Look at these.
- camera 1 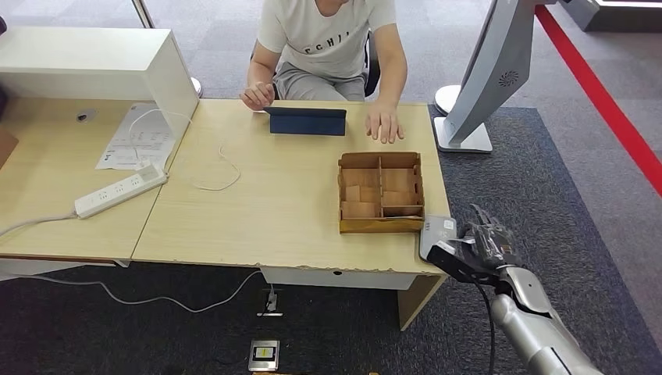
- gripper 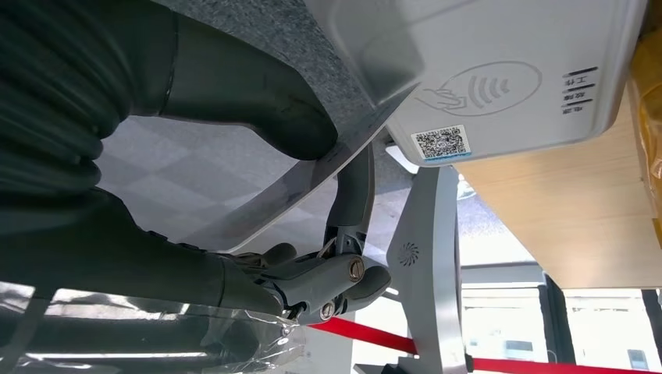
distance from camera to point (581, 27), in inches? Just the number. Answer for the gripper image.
3.6
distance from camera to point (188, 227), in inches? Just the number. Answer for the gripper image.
124.6
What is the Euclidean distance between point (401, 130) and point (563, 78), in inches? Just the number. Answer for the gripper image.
2.3
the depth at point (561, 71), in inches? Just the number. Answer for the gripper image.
4.2
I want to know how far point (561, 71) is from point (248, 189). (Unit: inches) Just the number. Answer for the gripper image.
87.3
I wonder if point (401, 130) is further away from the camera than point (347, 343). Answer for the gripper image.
no
